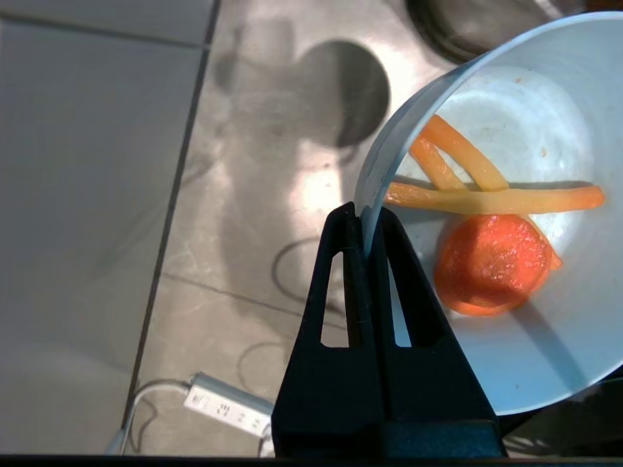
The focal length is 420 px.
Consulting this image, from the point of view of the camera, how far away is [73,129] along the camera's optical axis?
10.75 inches

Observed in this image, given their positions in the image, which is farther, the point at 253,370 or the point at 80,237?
the point at 253,370

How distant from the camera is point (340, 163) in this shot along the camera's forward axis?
0.62 m

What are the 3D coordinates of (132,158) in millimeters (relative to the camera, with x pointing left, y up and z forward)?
(160, 67, 383)

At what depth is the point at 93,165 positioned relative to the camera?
31.3 centimetres

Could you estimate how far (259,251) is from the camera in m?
0.67

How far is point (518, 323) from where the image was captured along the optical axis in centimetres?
16.1

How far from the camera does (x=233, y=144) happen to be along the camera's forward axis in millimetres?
611

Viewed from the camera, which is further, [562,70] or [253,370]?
[253,370]

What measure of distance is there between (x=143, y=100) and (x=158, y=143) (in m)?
0.07

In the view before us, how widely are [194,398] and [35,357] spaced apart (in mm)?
475

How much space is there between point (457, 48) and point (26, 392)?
0.58m

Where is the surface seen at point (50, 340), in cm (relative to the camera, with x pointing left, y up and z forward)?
(20.6, -8.4, 33.7)

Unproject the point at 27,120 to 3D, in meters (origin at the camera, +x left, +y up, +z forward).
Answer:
(0.149, 0.059, 0.226)

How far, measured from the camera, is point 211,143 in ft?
2.00

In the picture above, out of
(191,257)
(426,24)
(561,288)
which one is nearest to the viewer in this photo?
(561,288)

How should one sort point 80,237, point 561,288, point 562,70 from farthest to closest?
point 80,237 > point 561,288 > point 562,70

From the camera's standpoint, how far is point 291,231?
2.163 ft

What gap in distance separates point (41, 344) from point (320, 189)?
1.336 feet

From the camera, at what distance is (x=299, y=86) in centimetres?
58.2

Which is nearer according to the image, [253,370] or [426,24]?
[426,24]

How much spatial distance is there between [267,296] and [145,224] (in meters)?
0.27

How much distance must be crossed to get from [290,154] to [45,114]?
0.40 meters
